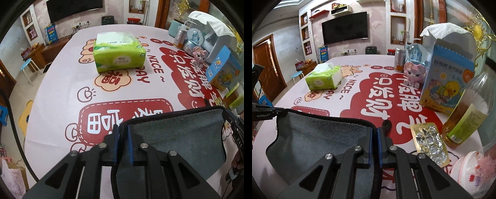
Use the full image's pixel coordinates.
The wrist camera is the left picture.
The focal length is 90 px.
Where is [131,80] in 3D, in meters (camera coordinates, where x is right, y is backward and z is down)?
(0.025, -0.234, -0.059)

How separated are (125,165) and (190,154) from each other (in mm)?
136

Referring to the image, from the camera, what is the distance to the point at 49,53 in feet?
4.233

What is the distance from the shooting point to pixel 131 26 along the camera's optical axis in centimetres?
47.2

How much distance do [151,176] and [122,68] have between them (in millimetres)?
249

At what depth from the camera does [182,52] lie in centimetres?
33.6

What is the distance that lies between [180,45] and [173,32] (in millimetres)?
189

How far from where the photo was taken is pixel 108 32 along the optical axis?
0.726 ft

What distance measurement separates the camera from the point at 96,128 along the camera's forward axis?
0.176 m

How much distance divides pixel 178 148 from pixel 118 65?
9.44 inches

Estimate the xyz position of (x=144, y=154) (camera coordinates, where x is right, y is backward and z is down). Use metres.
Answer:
(0.019, -0.070, 0.043)

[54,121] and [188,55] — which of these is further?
[188,55]

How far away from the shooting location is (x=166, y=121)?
0.166 metres

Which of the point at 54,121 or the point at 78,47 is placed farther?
the point at 78,47

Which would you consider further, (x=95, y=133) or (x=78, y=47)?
(x=78, y=47)

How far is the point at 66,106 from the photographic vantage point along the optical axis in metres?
0.198

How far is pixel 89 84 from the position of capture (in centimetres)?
22.8

